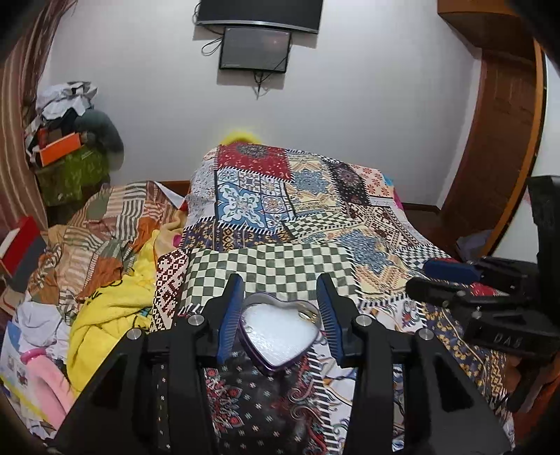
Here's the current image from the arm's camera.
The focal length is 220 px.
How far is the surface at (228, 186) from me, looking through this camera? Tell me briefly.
Looking through the camera, the surface at (228, 186) is about 0.528 metres away.

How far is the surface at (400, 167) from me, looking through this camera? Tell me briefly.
Looking through the camera, the surface at (400, 167) is about 1.632 metres away.

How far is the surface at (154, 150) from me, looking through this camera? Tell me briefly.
Looking through the camera, the surface at (154, 150) is about 1.222 metres away.

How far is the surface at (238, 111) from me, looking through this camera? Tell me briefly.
Looking through the camera, the surface at (238, 111) is about 1.197 metres away.

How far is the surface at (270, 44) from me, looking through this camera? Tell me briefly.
Looking through the camera, the surface at (270, 44) is about 0.902 metres away.

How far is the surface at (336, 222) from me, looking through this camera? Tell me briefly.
Looking through the camera, the surface at (336, 222) is about 0.506 metres away.

